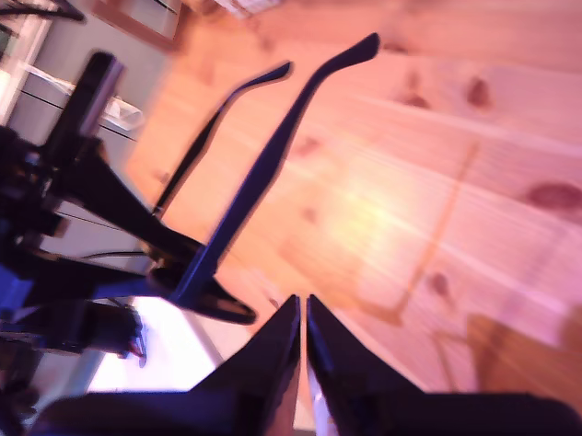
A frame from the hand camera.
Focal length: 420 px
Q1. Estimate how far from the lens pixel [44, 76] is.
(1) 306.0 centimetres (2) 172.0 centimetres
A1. (2) 172.0 centimetres

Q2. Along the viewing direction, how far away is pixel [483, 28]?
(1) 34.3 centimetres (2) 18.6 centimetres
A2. (1) 34.3 centimetres

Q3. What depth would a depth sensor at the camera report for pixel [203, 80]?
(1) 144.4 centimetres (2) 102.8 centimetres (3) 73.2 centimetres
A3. (3) 73.2 centimetres

